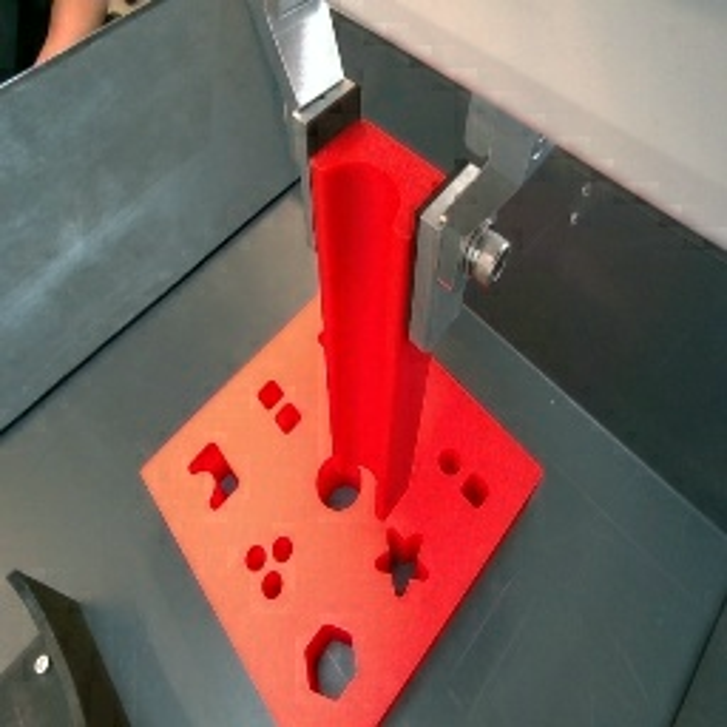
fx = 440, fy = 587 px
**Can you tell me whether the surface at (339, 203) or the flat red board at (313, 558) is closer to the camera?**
surface at (339, 203)

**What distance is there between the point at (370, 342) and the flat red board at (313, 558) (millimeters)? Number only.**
196

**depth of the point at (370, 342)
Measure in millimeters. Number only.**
162

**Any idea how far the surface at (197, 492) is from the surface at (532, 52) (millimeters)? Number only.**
335

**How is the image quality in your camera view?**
Well lit but slightly soft and grainy

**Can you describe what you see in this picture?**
Two metal gripper fingers hold an upright red piece with a rounded groove above a flat red board with variously shaped holes, on a dark grey surface.

